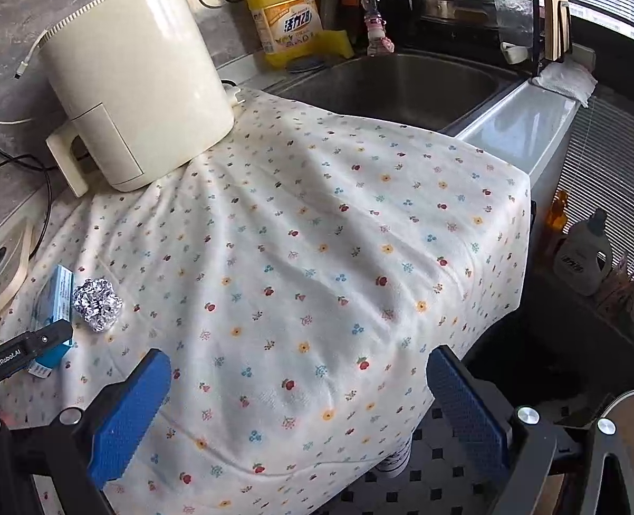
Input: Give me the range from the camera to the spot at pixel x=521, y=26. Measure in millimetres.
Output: approximately 350 millimetres
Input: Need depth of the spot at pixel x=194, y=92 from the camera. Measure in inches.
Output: approximately 13 inches
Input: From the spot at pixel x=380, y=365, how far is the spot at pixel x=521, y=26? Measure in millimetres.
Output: approximately 563 millimetres
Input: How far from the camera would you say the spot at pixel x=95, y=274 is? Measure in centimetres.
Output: approximately 29 centimetres
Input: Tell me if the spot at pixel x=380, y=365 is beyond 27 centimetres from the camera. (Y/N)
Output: N
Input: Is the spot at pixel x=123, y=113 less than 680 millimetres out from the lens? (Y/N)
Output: Y
